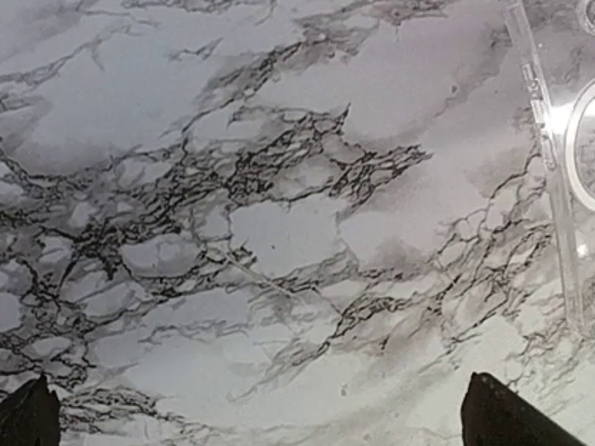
Estimate how far the case at [578, 93] sits to the left or right of the gripper tips. Measure in mm. Answer in a sentence.
Lining my fingers up with the case at [578, 93] takes a sideways move of 117 millimetres to the right.

Quick check: fingertips to the case at [578, 93], along the approach axis, how far? Measure in mm. Answer in a sentence.
Only counting the approach direction, the case at [578, 93] is forward of the fingertip plane by 83 millimetres.

In the eye-in-hand camera, how far vertically is the case at [578, 93] from the gripper's approach line? Measure in mm. Answer in a sentence.
Looking through the wrist camera, the vertical separation between the gripper's forward line and the case at [578, 93] is 48 millimetres up.

